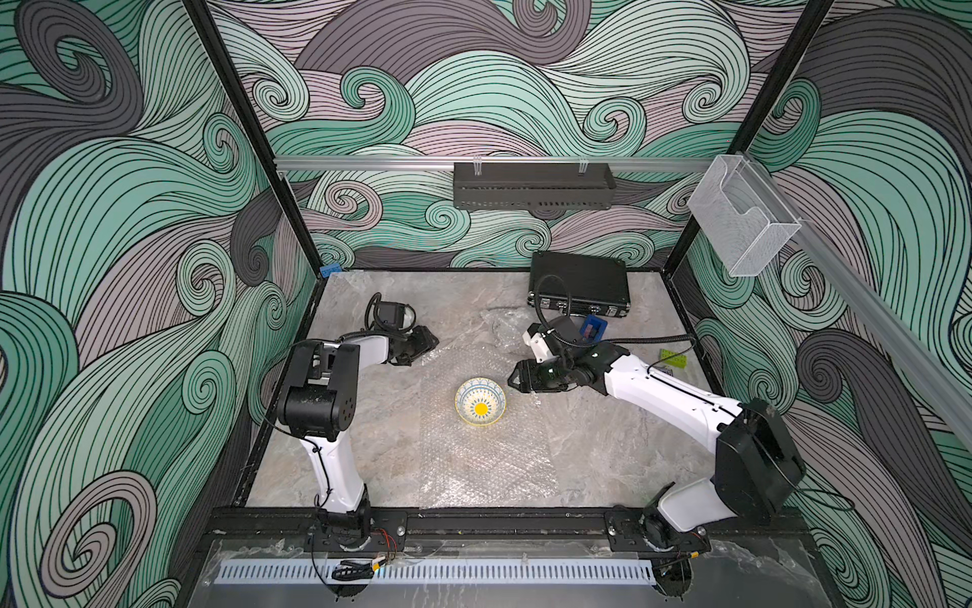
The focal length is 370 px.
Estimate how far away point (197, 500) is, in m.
0.736
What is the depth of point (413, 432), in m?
0.889
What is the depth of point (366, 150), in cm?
97.5
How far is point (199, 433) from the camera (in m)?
0.748
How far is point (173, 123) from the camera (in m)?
0.688
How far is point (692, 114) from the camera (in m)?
0.890
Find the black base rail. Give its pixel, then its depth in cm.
(231, 528), 75.2 cm
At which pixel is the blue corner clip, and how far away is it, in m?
(326, 271), 1.244 m
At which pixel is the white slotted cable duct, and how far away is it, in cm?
(228, 571), 70.8 cm
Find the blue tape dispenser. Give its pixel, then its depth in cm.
(593, 327), 100.7 cm
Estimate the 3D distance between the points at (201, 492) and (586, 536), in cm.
79.1
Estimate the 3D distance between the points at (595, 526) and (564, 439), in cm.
18.2
